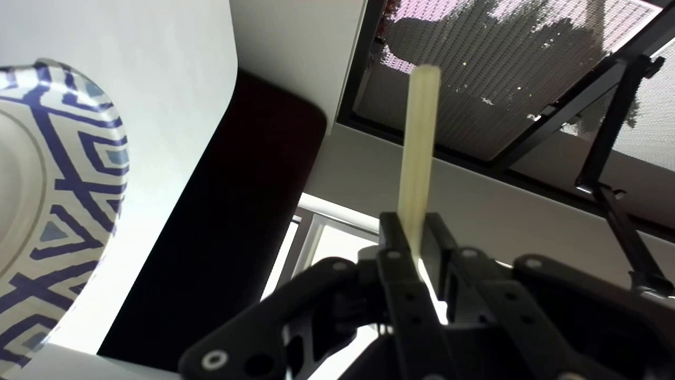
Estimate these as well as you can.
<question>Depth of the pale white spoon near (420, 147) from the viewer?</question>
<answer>approx. 0.146 metres</answer>
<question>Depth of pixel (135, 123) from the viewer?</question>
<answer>approx. 0.267 metres</answer>
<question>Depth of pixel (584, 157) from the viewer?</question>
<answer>approx. 1.039 metres</answer>
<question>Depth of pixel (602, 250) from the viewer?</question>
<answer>approx. 1.211 metres</answer>
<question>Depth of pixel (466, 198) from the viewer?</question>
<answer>approx. 1.175 metres</answer>
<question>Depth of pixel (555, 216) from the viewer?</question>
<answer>approx. 1.215 metres</answer>
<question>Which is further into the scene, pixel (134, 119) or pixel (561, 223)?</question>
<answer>pixel (561, 223)</answer>
